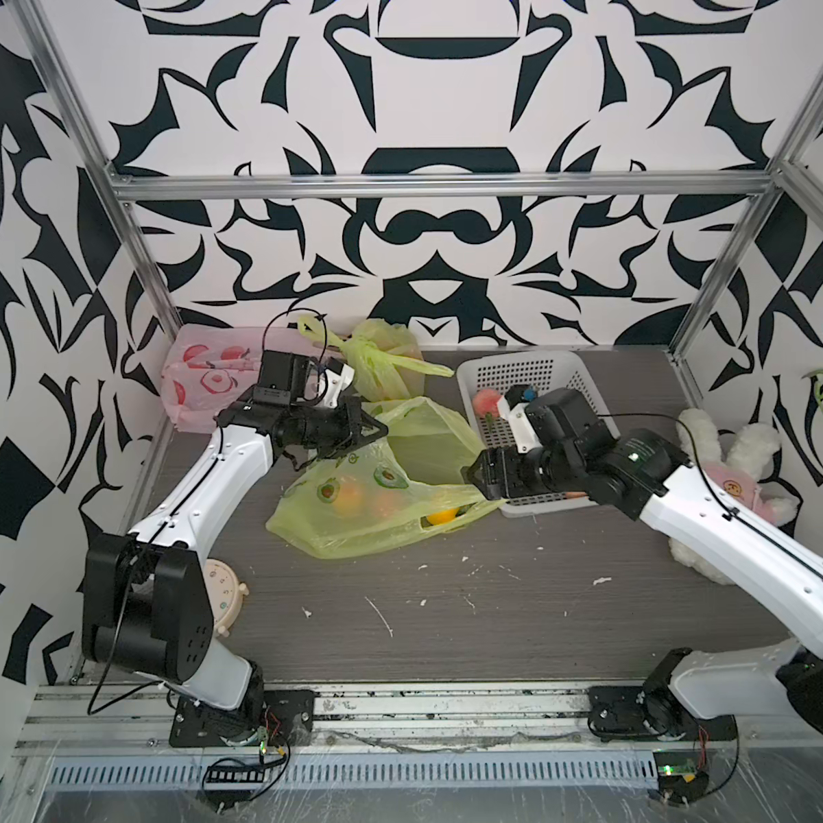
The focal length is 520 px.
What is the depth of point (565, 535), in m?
0.941
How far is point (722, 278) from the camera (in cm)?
109.3
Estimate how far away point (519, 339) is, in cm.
126.0
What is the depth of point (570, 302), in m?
1.186
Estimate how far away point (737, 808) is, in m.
0.688
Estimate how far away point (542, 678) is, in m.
0.786
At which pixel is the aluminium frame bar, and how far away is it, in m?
(357, 186), 0.959 m
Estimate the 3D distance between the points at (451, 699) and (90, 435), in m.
0.751
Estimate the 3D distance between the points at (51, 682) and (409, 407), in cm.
70.3
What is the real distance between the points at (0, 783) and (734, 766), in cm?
100.0
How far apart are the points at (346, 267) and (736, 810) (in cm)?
108.4
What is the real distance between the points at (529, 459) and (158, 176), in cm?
82.4
